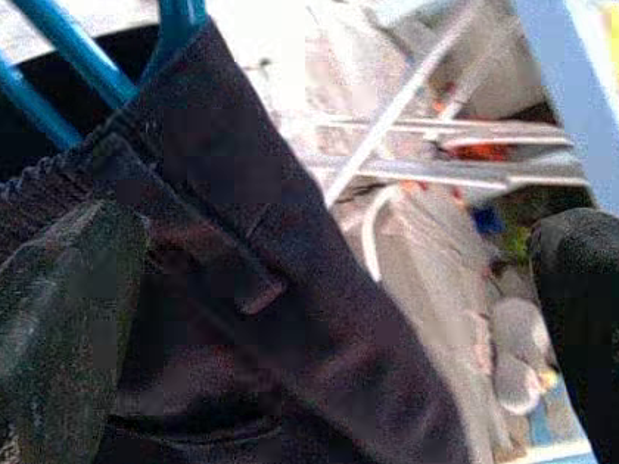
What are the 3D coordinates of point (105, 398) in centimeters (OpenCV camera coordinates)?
(-2.8, 2.3, 8.2)

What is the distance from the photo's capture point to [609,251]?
7.9 cm

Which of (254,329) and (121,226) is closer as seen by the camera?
(121,226)

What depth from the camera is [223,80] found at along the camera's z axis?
4.25 inches

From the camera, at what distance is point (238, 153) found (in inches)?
4.46

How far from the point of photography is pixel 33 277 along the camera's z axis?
2.68 inches

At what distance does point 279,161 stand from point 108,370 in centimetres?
5.4

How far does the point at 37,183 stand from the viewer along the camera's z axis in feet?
0.363

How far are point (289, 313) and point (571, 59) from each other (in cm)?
49.1

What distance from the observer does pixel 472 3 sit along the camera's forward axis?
2.415ft

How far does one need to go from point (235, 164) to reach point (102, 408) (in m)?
0.051

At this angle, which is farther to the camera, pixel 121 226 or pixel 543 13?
pixel 543 13

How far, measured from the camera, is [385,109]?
830 mm

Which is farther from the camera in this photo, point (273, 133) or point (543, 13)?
point (543, 13)

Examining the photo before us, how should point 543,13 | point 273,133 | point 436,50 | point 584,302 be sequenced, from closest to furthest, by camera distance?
point 584,302 < point 273,133 < point 543,13 < point 436,50

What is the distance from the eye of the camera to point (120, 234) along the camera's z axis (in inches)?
3.44

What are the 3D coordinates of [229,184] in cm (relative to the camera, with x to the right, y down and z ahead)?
(-1.5, -0.9, 11.3)

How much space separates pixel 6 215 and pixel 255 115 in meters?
0.054

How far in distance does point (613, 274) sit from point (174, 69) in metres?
0.075

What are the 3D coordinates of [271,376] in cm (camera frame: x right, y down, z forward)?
(-0.9, 3.5, 14.7)

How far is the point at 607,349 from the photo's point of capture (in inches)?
3.19

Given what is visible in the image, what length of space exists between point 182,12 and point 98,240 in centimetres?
4.7

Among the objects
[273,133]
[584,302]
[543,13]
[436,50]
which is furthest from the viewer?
[436,50]
